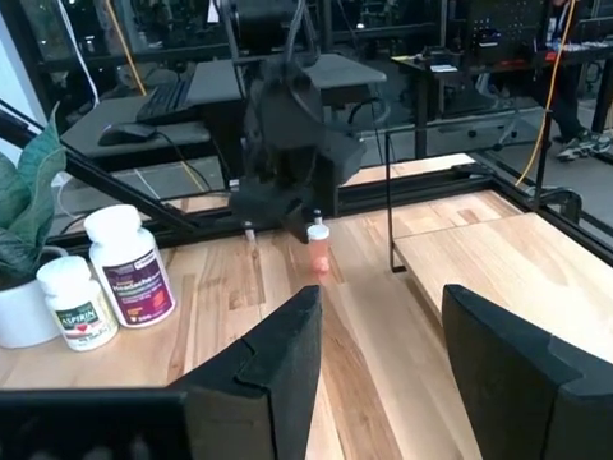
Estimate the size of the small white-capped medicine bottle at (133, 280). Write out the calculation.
Physical size ≈ 13.5 cm
Edge pixels: (108, 207), (149, 324)
Apparent size = √((149 - 108)² + (324 - 207)²) = 124 px
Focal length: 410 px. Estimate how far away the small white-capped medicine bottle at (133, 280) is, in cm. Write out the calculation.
Depth = focal length × physical size / apparent size = 410 × 13.5 / 124 = 44.6 cm
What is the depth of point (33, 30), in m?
2.845
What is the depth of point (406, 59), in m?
2.605
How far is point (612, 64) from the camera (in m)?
2.712
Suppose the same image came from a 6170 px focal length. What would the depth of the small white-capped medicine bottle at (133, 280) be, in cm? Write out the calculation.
Depth = focal length × physical size / apparent size = 6170 × 13.5 / 124 = 671.7 cm
